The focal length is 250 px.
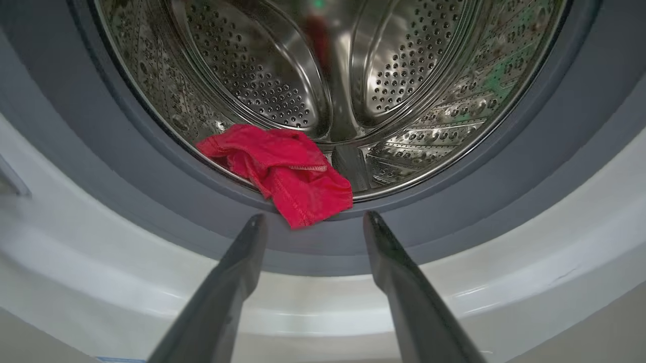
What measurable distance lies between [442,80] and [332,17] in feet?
0.664

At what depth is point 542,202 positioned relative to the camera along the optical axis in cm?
14.3

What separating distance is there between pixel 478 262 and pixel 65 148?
0.265 m

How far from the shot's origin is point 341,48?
1.244ft

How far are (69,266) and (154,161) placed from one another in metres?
0.086

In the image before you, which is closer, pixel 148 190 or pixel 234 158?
pixel 148 190

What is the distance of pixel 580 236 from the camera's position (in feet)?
0.548

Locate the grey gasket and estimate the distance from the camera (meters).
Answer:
(151,201), 0.140 meters

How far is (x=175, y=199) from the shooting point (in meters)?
0.156

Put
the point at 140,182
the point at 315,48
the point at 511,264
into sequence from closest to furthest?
1. the point at 140,182
2. the point at 511,264
3. the point at 315,48

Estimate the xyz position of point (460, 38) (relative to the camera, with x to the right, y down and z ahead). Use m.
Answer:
(0.211, -0.210, 0.367)

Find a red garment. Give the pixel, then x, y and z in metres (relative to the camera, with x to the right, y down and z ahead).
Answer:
(282, 171), at (-0.032, -0.004, 0.201)

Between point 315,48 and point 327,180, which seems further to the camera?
point 315,48

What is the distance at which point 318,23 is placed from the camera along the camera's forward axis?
357mm

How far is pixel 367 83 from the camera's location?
1.373 feet

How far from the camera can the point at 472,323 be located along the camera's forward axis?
202mm

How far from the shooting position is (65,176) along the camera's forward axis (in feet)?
0.386

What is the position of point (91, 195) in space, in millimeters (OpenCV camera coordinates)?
(-122, 11, 126)

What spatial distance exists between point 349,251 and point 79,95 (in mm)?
183
